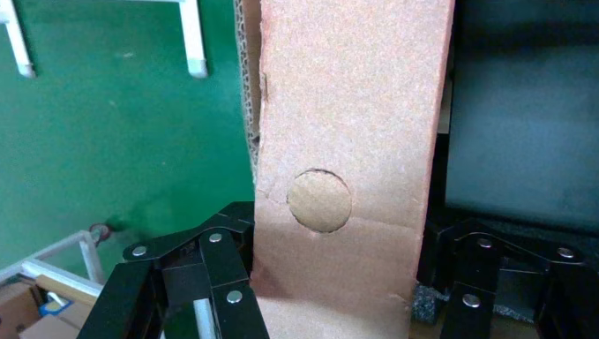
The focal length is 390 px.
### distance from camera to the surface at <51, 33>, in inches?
61.2in

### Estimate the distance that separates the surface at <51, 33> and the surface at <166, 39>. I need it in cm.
62.6cm

